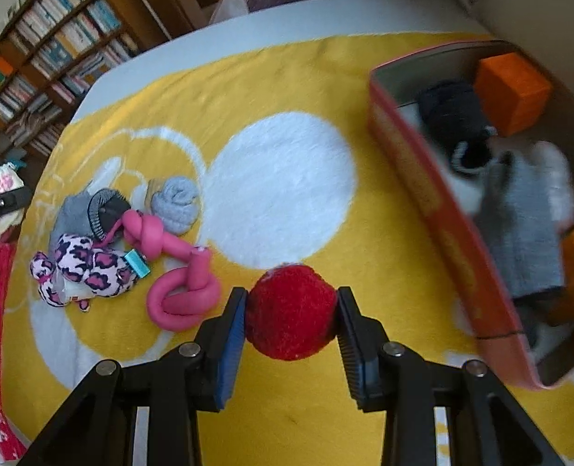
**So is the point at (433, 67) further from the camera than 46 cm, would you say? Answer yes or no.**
no

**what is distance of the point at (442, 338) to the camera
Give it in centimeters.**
15.7

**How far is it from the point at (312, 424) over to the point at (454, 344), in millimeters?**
105

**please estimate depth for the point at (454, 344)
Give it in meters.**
0.153

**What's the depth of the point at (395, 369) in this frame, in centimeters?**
7.0

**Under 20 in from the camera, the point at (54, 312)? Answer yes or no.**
yes

